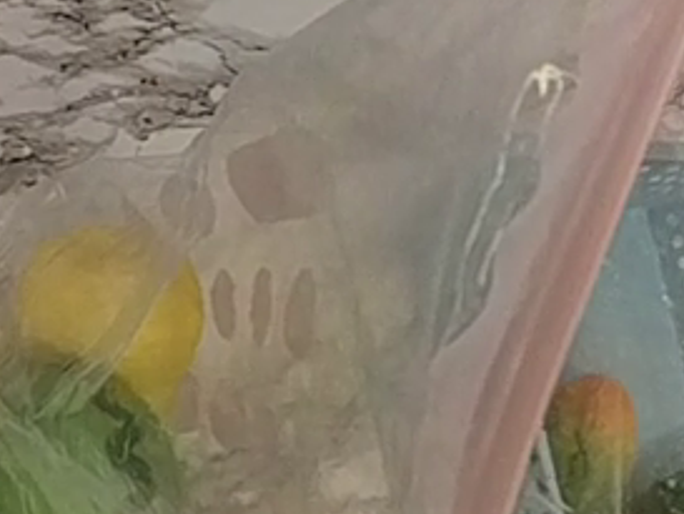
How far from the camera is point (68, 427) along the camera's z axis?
274 millimetres

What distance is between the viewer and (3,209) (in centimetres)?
36.1

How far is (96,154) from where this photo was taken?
388 mm

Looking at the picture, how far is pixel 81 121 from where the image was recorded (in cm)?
39.0

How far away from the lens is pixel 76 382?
281 mm

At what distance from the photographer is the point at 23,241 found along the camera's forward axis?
36.1 cm

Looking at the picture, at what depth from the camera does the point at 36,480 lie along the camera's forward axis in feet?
0.869

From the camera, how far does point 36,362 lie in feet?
0.939

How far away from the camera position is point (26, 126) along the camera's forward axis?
14.79 inches
